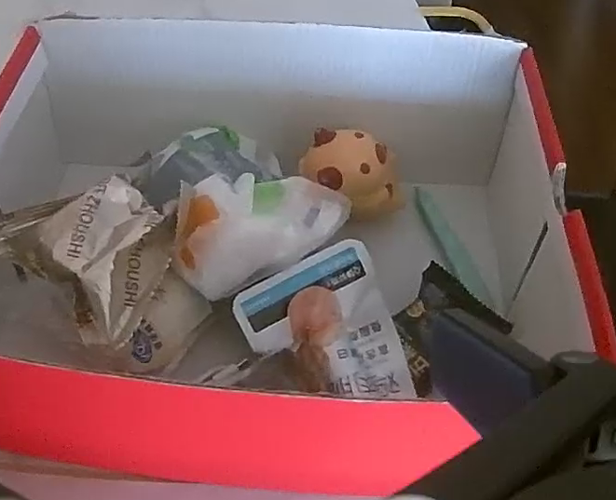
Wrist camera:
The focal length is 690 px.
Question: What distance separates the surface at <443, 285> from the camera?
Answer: 33.9 centimetres

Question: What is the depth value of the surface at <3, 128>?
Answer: 31.6 centimetres

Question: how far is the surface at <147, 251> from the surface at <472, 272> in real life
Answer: 17.7 centimetres

